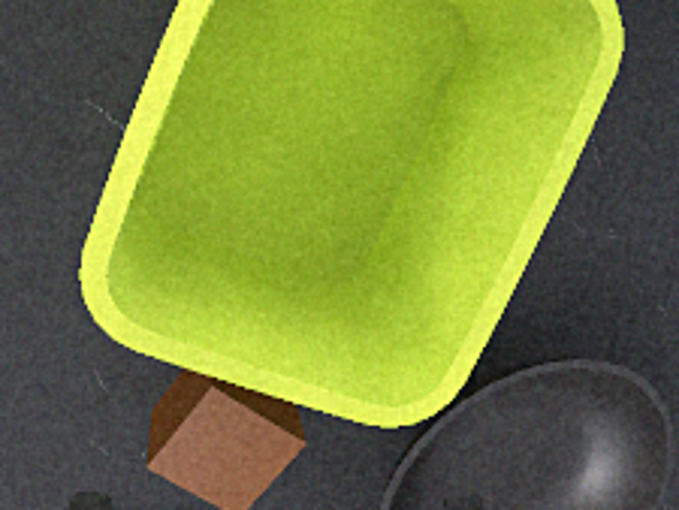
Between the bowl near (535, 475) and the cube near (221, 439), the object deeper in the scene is the bowl.
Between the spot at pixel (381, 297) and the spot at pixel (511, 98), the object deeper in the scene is the spot at pixel (381, 297).
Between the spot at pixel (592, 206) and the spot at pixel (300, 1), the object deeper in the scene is the spot at pixel (592, 206).
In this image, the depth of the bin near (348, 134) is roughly 19.3 cm.
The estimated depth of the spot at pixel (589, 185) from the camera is 21.6 cm.
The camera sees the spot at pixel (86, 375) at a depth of 20.3 cm.
